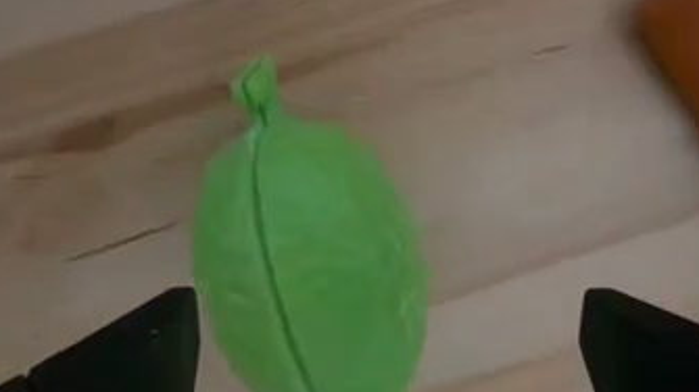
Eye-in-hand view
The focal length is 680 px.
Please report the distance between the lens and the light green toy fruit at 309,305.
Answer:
132 mm.
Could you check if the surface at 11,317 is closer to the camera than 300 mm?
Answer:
Yes.
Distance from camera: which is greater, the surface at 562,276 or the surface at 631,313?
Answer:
The surface at 562,276.
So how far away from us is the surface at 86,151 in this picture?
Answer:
163 mm.
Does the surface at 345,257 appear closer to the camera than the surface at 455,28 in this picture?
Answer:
Yes.
